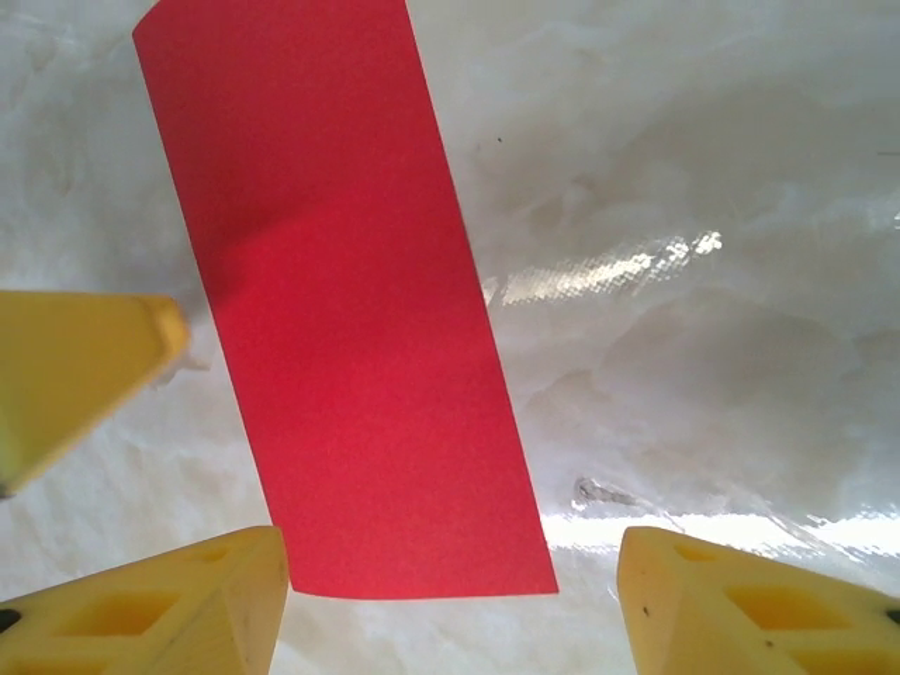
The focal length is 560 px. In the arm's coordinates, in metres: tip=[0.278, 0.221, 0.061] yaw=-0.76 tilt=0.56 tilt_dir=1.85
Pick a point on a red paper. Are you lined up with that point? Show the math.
Red paper: pixel (291, 104)
Going straight down, the gripper lands at: (550, 452)
Gap right in the image ≈ -0.076 m
Gap up in the image ≈ 0.090 m
Image right, in the arm's axes = (cos(yaw), sin(yaw)) = (cos(-0.76), sin(-0.76)) = (0.725, -0.689)
Image up, in the arm's axes = (-sin(yaw), cos(yaw)) = (0.689, 0.725)
Move = gap right × image right + gap up × image up = -0.076 × (0.725, -0.689) + 0.090 × (0.689, 0.725) = (0.007, 0.118) m
New position = tip + move = (0.278, 0.221) + (0.007, 0.118) = (0.285, 0.339) m
Length of the move = √(0.007² + 0.118²) = 0.118 m
Lined up (within 0.02 m)? 0.118 ≥ 0.02, so no
